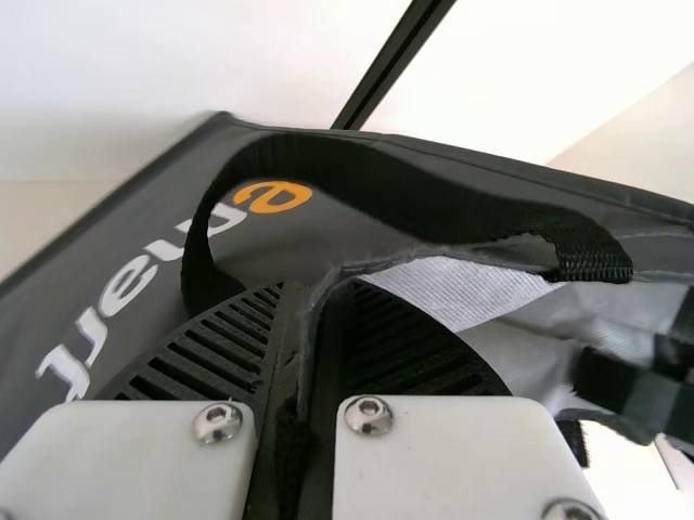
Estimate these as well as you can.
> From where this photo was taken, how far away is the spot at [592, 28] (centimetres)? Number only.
46.8
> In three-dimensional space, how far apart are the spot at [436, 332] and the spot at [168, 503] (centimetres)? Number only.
6.3
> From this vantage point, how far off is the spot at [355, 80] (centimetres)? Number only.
43.6
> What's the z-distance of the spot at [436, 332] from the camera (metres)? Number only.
0.099
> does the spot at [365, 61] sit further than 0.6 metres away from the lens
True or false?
False.
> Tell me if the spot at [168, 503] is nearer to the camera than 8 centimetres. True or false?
True.
